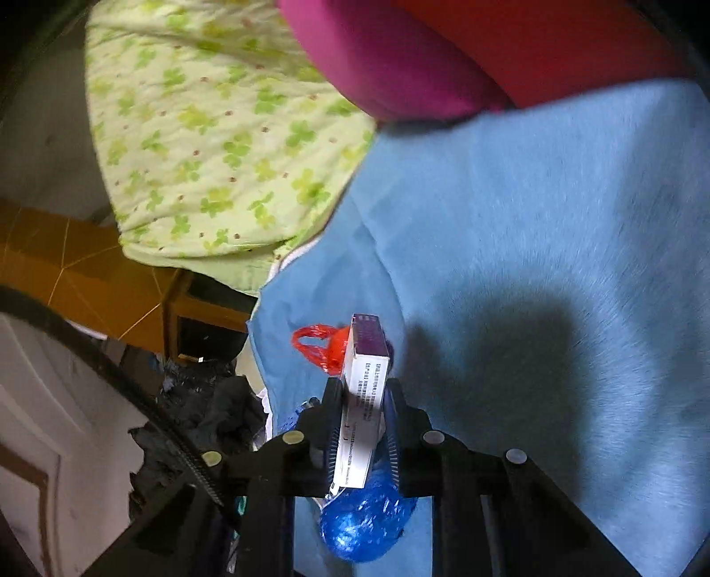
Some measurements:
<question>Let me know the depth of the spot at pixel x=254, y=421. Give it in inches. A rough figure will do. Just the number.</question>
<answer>29</answer>
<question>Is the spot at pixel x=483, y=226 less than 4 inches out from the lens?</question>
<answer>no</answer>
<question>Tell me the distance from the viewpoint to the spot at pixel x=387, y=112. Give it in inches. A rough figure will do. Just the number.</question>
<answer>12</answer>
